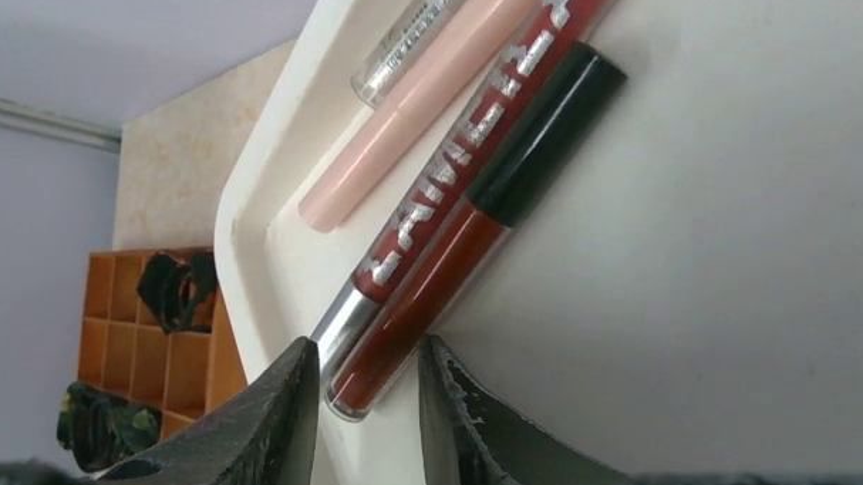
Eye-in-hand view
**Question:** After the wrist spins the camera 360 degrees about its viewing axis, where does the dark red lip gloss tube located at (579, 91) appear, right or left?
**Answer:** Right

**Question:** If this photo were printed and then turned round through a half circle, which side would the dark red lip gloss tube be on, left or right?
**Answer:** Left

